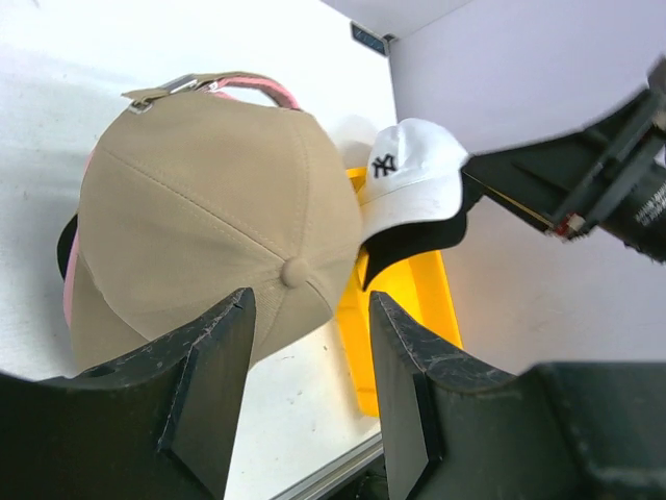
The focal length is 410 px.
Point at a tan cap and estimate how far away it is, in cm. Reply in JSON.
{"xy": [208, 220], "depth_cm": 20.5}
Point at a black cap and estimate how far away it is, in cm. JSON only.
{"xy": [417, 242], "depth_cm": 48.7}
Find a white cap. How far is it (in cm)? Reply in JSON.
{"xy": [417, 171], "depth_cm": 53.8}
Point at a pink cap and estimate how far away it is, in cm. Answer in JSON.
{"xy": [260, 84], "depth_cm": 28.1}
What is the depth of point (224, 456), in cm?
11.1
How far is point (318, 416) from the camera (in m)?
0.549
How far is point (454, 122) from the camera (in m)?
0.779
